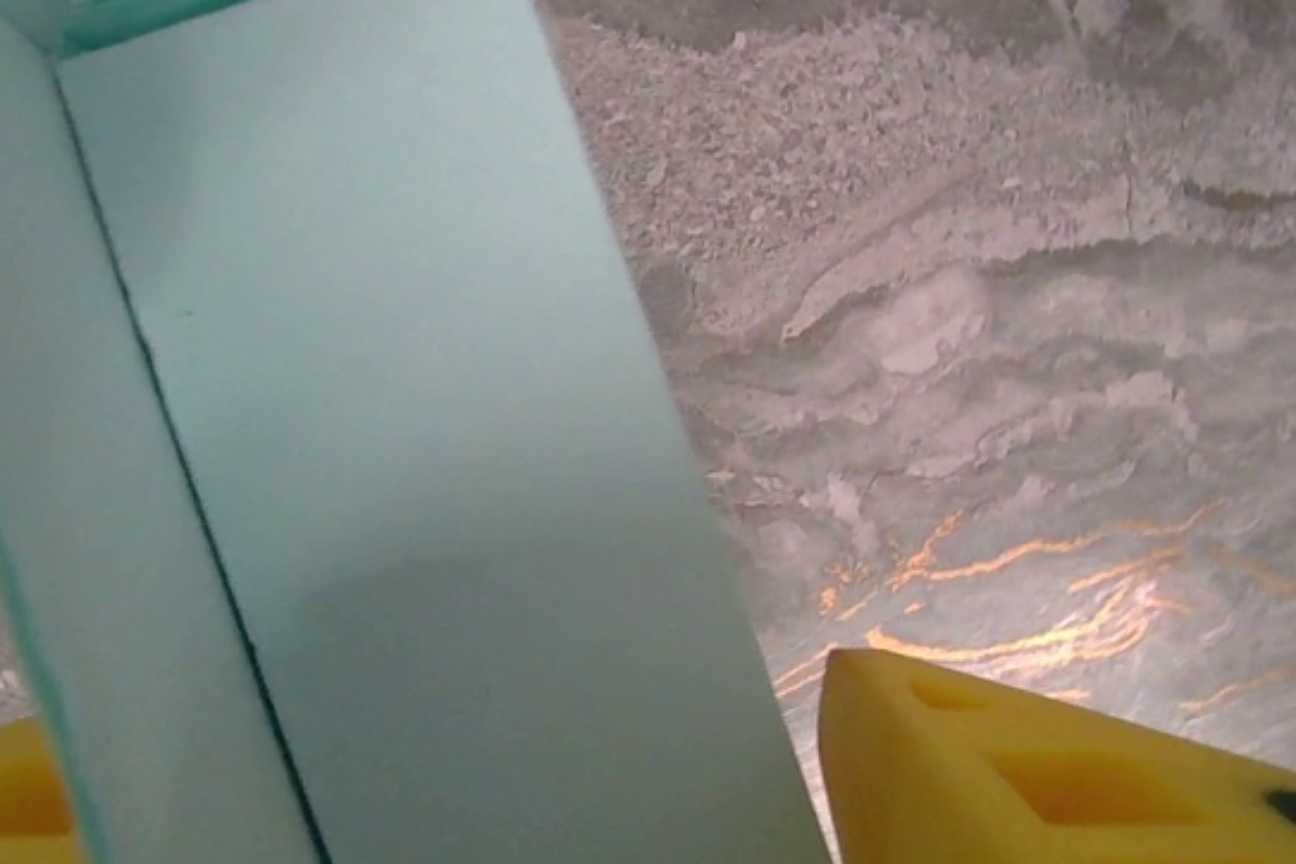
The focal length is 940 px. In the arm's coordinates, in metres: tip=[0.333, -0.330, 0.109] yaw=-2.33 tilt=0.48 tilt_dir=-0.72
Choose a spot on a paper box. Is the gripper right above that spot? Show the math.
Paper box: pixel (414, 497)
Going straight down, the gripper lands at: (557, 707)
Gap right in the image ≈ -0.011 m
Gap up in the image ≈ 0.023 m
Image right, in the arm's axes = (cos(yaw), sin(yaw)) = (cos(-2.33), sin(-2.33)) = (-0.688, -0.725)
Image up, in the arm's axes = (-sin(yaw), cos(yaw)) = (0.725, -0.688)
Move = gap right * image right + gap up * image up = -0.011 * (-0.688, -0.725) + 0.023 * (0.725, -0.688) = (0.024, -0.008) m
New position = tip + move = (0.333, -0.330) + (0.024, -0.008) = (0.357, -0.338) m
Length of the move = sqrt(0.024^2 + (-0.008)^2) = 0.025 m
Lined up (within 0.02 m)? 0.025 >= 0.02, so no
